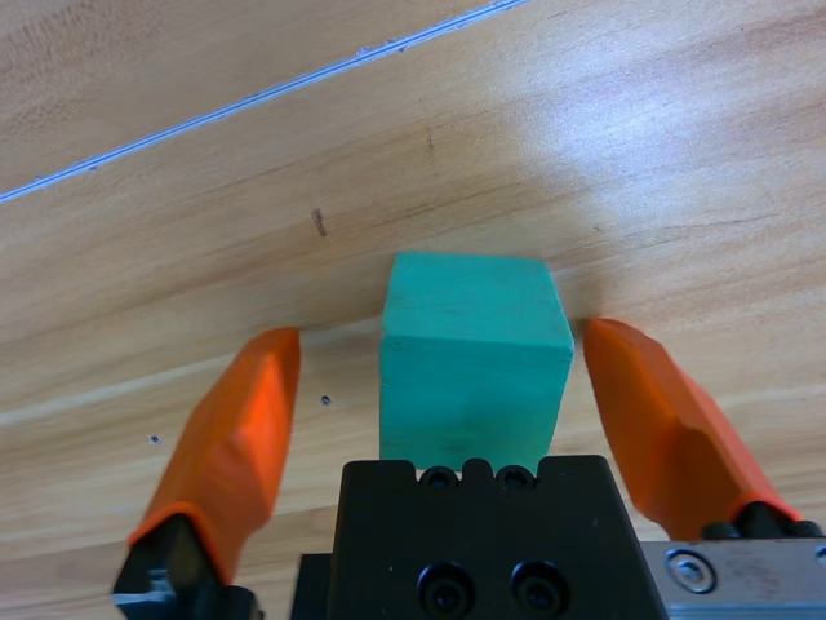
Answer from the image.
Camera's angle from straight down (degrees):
32 deg
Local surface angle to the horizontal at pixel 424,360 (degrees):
6 deg
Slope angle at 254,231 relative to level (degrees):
0 deg
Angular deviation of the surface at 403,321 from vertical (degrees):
3 deg
